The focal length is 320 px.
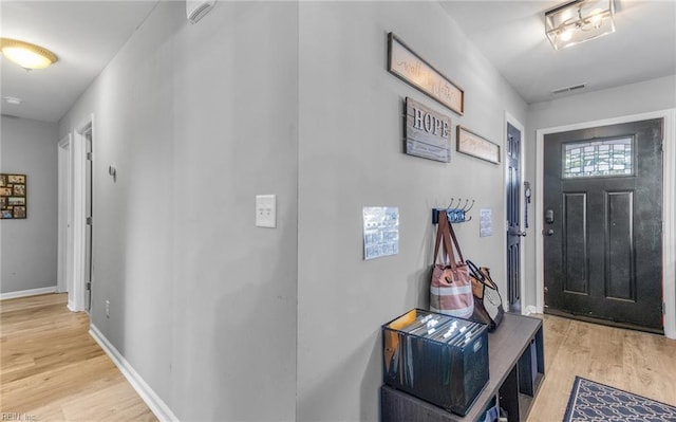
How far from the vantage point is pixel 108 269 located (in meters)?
2.58

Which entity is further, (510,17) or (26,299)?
(26,299)

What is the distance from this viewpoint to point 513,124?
10.3 feet

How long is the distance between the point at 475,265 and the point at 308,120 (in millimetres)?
1669

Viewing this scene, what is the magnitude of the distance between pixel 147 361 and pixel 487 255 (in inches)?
96.2

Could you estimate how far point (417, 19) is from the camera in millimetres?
1681

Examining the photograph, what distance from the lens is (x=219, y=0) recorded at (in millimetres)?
1424

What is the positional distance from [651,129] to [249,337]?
3.89m

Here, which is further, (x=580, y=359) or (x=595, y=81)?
(x=595, y=81)

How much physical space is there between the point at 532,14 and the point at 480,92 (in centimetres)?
55

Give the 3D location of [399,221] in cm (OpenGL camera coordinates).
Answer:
(29, -5, -153)

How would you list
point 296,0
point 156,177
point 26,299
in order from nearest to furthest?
point 296,0 → point 156,177 → point 26,299

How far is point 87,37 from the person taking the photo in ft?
7.56

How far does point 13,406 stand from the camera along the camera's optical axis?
1894mm

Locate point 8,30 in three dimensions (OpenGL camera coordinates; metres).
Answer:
(-2.25, 1.24, -2.21)

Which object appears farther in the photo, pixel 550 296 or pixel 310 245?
pixel 550 296

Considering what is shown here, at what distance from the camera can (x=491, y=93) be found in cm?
261

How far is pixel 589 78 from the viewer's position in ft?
9.68

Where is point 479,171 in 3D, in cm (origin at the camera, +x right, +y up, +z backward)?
(104, 29, -237)

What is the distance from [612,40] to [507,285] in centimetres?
206

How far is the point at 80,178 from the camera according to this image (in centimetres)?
341

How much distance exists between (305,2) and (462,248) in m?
1.67

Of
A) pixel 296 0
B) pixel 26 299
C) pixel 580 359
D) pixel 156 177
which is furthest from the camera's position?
pixel 26 299
